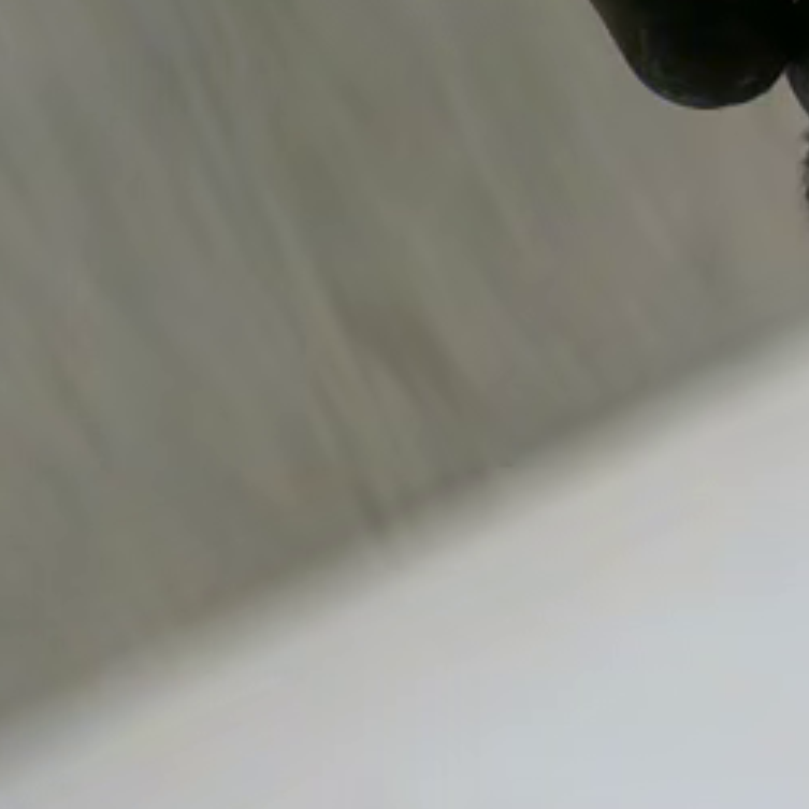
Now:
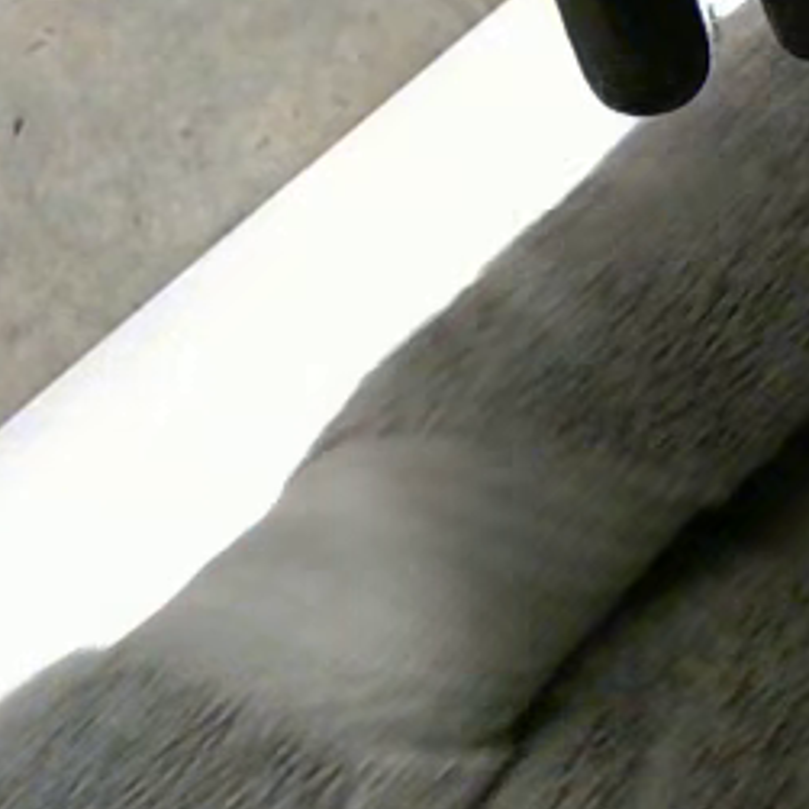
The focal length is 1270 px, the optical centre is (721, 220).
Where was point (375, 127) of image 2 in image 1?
[235, 641]
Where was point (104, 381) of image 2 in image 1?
out of view
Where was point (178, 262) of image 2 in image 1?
out of view
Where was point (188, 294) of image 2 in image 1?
out of view
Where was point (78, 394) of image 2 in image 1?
out of view
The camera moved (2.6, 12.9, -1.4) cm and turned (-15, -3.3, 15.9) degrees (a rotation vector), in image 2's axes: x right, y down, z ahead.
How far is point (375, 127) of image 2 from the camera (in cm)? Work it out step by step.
Match in image 1: (235, 641)
Lens distortion: small
Without the rotation = (235, 641) rotated by (15, 3.3, -15.9) degrees = (422, 390)
Disparity in y = 390 - 127 = 263 px
Pixels from centre = 390 - 220 = 170 px
Depth = (focal length * move down - pixels from centre * move ahead) / disparity = (1270 * 12.9 - 170 * (-1.4)) / 263 = (16383 - (-238)) / 263 = 16621 / 263 = 63.2 cm
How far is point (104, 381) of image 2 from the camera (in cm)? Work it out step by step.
Match in image 1: out of view, so can't triangulate
Depth by eye ≈ 54.0 cm
